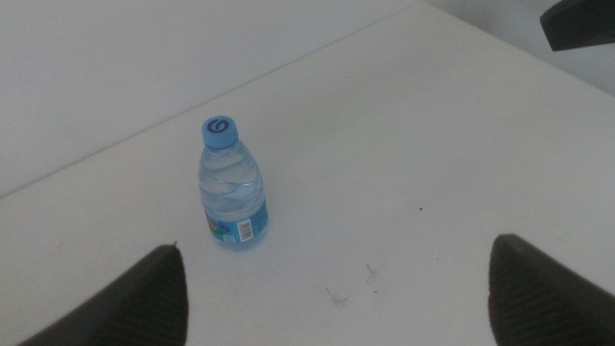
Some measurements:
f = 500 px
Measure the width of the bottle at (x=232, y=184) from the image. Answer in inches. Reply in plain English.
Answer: Looks like 2.4 inches.
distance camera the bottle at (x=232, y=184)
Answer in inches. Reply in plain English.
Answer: Maybe 18.9 inches.
